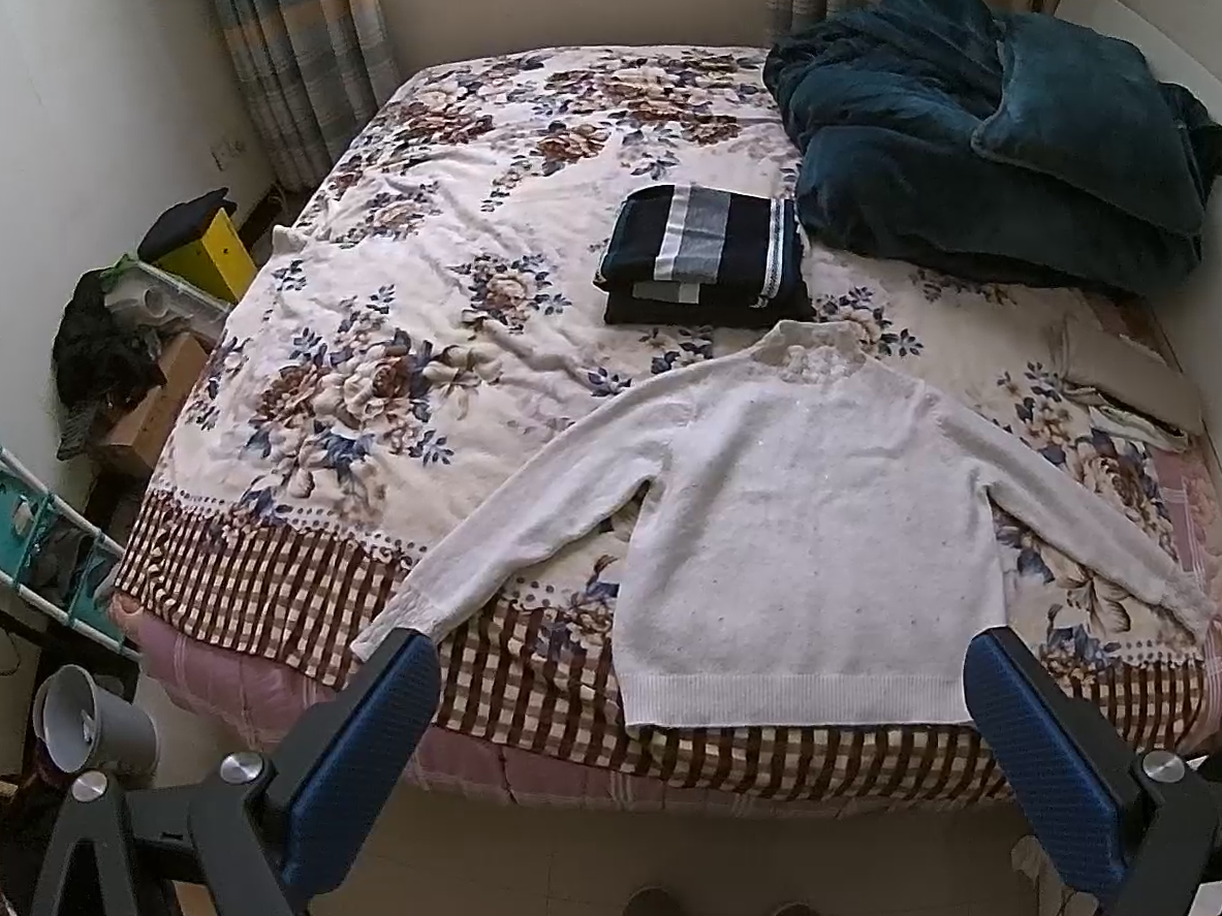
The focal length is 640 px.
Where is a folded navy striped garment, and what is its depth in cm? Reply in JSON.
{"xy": [700, 251], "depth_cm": 69.5}
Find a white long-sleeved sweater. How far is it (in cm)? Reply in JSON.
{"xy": [804, 530], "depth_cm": 56.1}
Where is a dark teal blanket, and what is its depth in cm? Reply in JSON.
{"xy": [995, 158], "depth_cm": 64.9}
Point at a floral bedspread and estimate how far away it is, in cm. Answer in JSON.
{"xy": [447, 323], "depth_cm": 70.5}
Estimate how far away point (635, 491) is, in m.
0.578
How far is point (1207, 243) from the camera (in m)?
0.668
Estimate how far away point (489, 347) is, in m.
0.681
